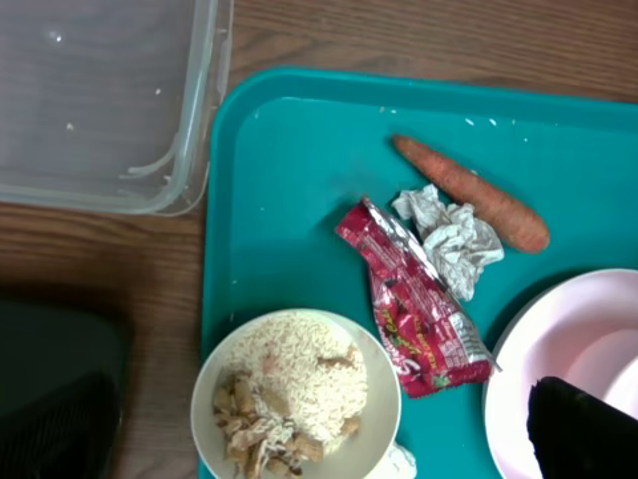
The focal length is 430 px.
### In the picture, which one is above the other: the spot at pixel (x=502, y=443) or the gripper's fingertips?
the gripper's fingertips

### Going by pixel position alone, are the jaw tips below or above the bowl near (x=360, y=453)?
above

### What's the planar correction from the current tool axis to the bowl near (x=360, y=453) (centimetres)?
right by 2.2 centimetres, down by 16.2 centimetres

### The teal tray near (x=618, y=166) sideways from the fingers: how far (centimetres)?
right by 21.8 centimetres

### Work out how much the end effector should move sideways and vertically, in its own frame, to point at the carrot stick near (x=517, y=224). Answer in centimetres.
right by 12.4 centimetres, down by 4.0 centimetres

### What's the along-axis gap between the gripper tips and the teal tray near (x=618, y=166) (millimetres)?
approx. 241 millimetres

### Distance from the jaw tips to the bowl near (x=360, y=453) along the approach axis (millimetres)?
approx. 111 millimetres

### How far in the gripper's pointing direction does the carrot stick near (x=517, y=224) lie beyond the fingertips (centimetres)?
approx. 18.4 centimetres

